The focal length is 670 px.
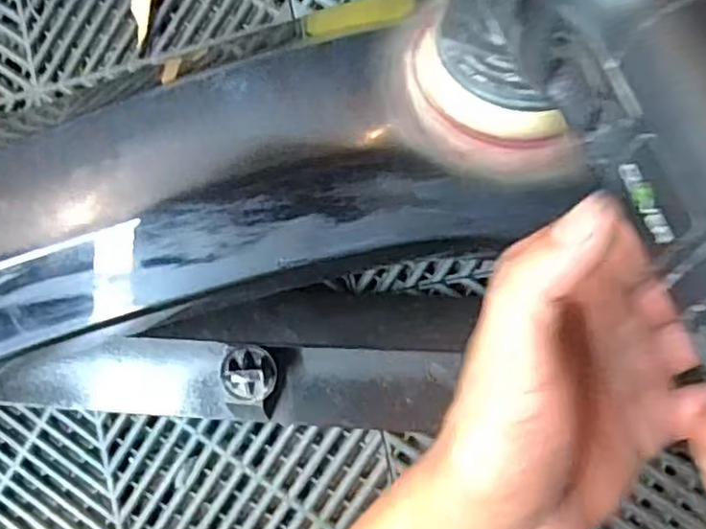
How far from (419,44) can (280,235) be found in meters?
0.114

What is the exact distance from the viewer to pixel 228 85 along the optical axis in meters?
0.355

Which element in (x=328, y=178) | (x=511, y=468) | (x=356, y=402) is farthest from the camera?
(x=356, y=402)

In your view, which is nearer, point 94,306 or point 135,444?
point 94,306

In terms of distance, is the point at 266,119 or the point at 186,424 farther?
the point at 186,424

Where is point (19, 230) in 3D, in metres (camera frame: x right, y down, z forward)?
(-0.184, -0.019, 0.350)

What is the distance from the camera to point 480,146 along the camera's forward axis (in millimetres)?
329

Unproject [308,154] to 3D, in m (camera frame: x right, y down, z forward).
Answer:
(-0.024, -0.056, 0.341)

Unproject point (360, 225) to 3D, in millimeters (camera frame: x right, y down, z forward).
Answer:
(2, -20, 339)

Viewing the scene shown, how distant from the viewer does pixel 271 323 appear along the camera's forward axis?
43.5 cm

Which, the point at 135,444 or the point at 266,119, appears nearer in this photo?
the point at 266,119

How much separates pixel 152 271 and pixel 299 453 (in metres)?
0.194

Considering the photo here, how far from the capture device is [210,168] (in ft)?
1.136

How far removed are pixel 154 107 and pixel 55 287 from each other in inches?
4.40

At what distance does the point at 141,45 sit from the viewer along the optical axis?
0.468m

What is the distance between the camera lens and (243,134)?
349 millimetres

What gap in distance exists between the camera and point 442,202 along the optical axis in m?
0.337

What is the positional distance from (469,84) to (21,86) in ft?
1.161

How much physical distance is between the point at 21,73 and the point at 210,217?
0.259 metres

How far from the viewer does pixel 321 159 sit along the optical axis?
0.339 metres

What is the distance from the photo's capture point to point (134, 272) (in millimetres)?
341

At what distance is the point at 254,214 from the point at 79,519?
0.295 meters

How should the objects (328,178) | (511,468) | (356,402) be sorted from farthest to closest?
(356,402) > (328,178) > (511,468)
